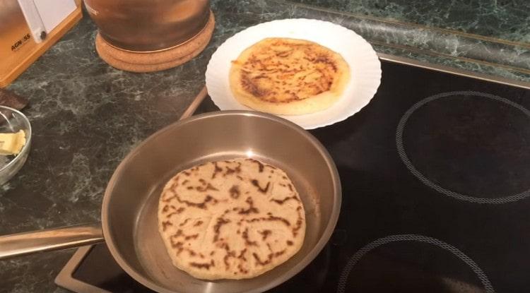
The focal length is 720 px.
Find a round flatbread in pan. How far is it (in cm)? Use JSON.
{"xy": [230, 219], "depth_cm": 86.9}
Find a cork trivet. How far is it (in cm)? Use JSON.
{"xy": [155, 56], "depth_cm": 109.8}
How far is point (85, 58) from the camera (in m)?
1.141
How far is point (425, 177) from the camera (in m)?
0.941
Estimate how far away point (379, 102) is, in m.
1.035
